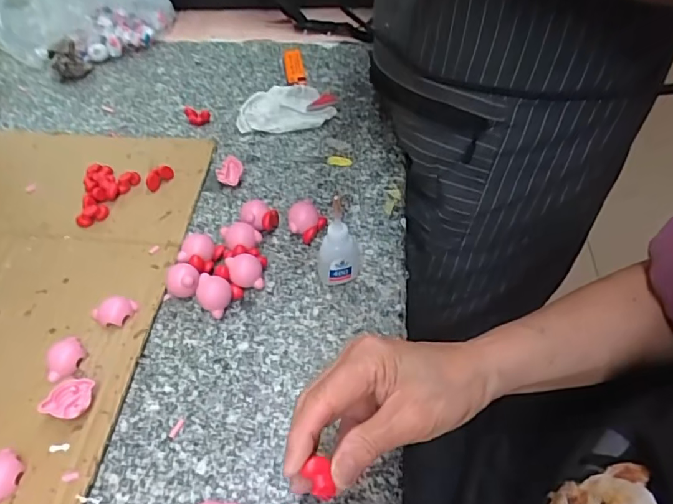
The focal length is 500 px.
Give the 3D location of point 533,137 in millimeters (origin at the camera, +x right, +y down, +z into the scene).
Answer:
(164, -95, 433)

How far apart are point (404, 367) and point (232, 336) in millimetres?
176

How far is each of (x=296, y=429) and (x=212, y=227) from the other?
0.904 ft

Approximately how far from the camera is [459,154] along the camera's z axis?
47.1cm

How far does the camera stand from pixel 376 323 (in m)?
0.413

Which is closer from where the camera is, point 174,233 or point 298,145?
point 174,233

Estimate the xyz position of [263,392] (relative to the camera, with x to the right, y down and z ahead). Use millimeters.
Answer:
(-55, 107, 373)

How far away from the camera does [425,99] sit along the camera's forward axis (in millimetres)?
472

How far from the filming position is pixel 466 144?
463 millimetres

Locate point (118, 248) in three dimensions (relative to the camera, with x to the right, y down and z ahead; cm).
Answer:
(-20.7, -0.3, 46.1)

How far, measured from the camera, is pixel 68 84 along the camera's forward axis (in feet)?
2.176

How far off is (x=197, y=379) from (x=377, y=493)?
157 mm

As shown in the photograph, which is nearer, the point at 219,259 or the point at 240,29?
the point at 219,259

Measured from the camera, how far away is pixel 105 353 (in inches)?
15.20

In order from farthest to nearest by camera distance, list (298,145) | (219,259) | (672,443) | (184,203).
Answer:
1. (298,145)
2. (184,203)
3. (219,259)
4. (672,443)

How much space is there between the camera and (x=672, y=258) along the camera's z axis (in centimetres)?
32.2

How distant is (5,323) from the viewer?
402 mm

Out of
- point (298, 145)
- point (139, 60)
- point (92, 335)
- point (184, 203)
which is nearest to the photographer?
point (92, 335)

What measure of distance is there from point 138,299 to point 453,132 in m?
0.320

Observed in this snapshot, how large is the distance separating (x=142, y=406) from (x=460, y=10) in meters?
0.383

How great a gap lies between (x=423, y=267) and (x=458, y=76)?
22.4 centimetres

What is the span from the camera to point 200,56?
0.710m
